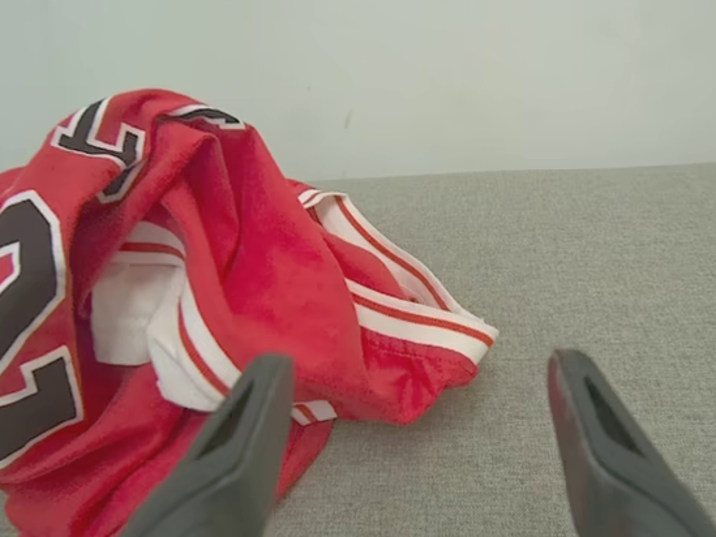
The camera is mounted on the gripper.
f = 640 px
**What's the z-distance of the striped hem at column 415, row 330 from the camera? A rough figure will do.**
236mm

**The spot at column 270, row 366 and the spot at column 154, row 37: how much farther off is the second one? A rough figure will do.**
554mm

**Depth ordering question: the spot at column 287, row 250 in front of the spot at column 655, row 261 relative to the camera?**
Yes

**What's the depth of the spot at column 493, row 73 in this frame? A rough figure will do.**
616mm

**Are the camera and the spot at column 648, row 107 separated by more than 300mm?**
Yes

